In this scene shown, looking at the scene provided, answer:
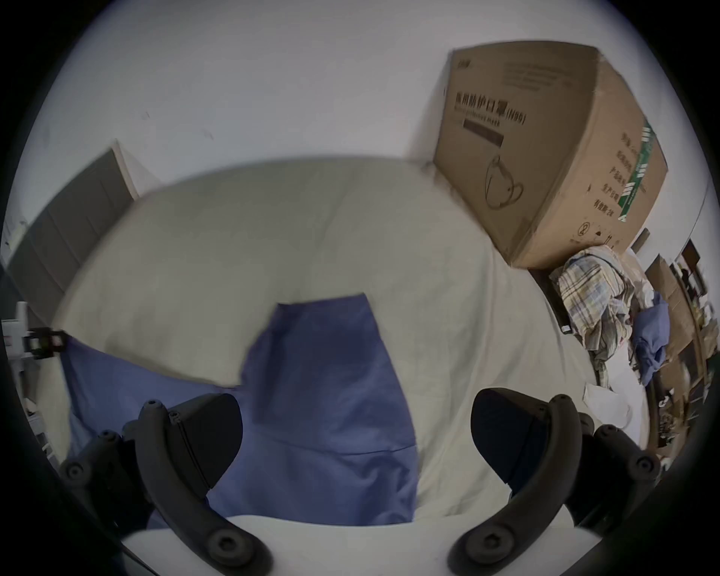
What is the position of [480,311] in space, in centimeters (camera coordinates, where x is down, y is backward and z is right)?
(3.5, -29.5, 18.5)

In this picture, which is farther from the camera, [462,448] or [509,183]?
[509,183]

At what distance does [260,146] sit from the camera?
64.8 cm

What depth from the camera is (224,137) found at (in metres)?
0.585

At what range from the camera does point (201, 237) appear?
378 mm

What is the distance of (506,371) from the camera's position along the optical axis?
0.769 ft

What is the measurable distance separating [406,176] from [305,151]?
40.5cm

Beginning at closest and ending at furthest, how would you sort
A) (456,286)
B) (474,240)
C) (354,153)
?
(456,286), (474,240), (354,153)

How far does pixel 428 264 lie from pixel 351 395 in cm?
24.4

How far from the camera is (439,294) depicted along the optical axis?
310 millimetres

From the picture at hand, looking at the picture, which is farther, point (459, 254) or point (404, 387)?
point (459, 254)

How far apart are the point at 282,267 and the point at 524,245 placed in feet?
1.468

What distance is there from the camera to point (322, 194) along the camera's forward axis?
485 mm

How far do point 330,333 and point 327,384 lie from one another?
64mm

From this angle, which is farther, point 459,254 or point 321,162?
point 321,162

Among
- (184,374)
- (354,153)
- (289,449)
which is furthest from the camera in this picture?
(354,153)

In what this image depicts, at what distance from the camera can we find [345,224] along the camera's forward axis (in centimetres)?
40.6

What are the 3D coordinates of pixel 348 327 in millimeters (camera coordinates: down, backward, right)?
(48, -260, -14)

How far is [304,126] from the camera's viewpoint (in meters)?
0.611

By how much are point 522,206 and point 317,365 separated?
17.85 inches

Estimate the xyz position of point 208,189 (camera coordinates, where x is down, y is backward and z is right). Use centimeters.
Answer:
(-33.0, -54.1, -50.5)

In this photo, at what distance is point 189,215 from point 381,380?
2.033ft

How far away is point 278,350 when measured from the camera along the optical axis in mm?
242
